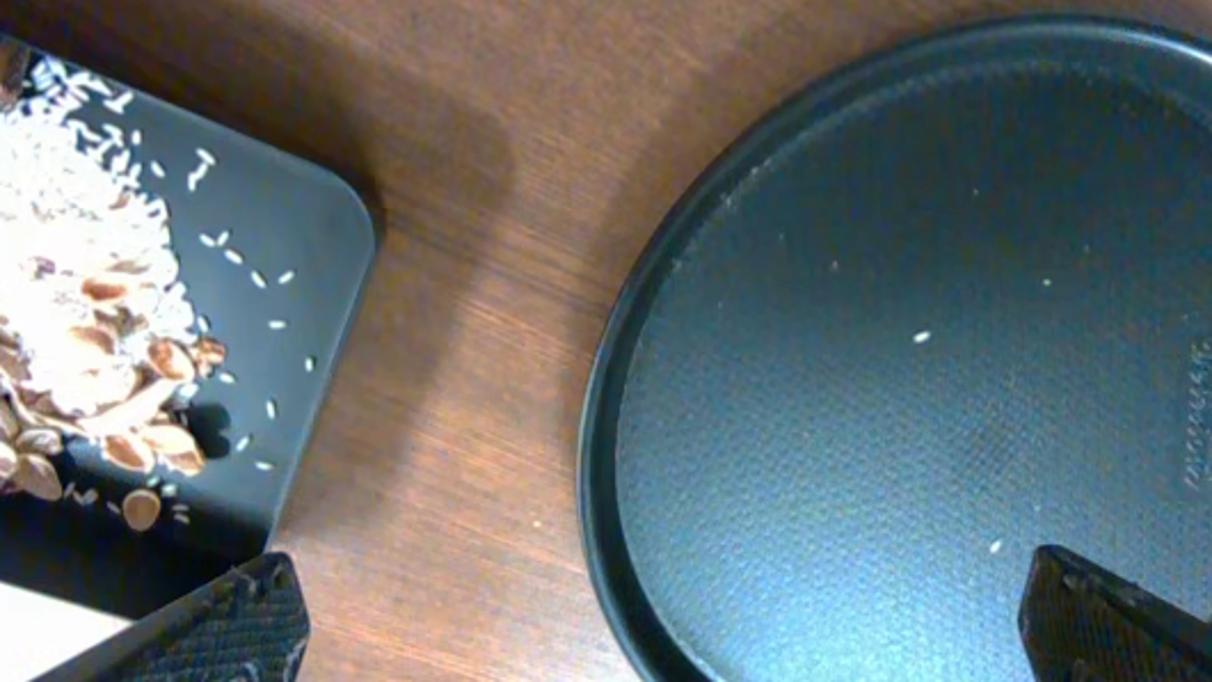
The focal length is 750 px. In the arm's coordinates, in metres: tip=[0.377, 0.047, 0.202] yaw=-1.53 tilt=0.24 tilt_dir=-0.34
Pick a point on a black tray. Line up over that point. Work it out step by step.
Black tray: pixel (1000, 328)
Going straight down, the gripper lands at: (622, 295)
Gap right in the picture ~ 0.163 m
Gap up in the picture ~ -0.019 m
Picture right, in the arm's axes = (cos(yaw), sin(yaw)) = (cos(-1.53), sin(-1.53)) = (0.041, -0.999)
Picture up, in the arm's axes = (-sin(yaw), cos(yaw)) = (0.999, 0.041)
Move = gap right * picture right + gap up * picture up = 0.163 * (0.041, -0.999) + (-0.019) * (0.999, 0.041) = (-0.012, -0.164) m
Goal = tip + move = (0.377, 0.047) + (-0.012, -0.164) = (0.365, -0.117) m
Distance to move = sqrt((-0.012)**2 + (-0.164)**2) = 0.164 m
Lined up to begin with (within 0.02 m)? 0.164 >= 0.02, so no
